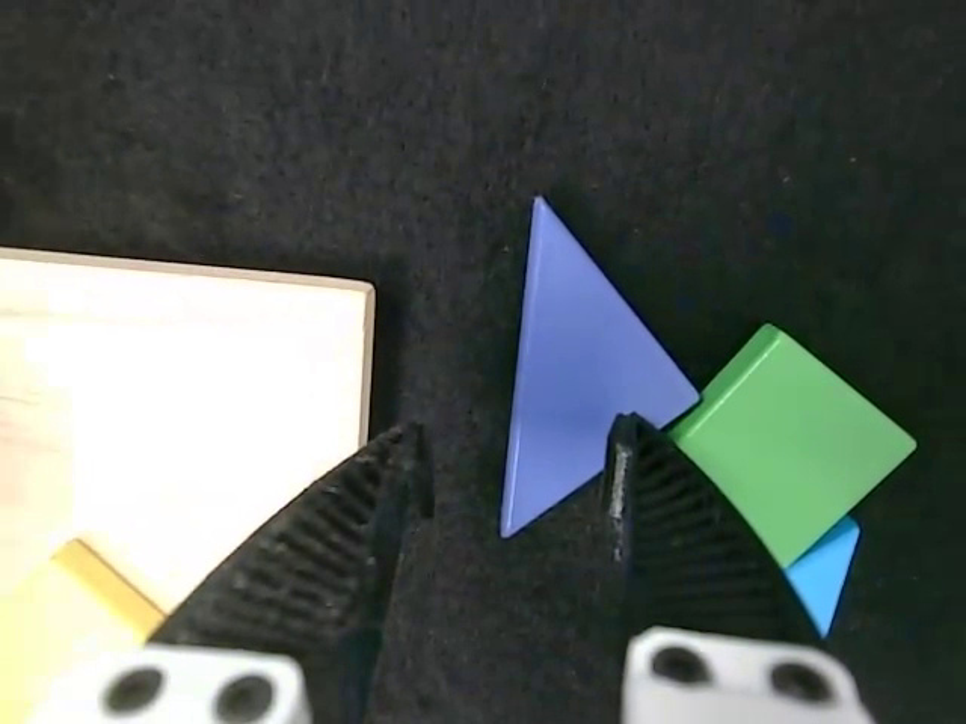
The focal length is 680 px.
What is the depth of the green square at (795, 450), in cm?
13.0
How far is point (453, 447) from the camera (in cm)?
14.0
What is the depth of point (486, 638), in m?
0.15
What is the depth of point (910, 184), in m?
0.12
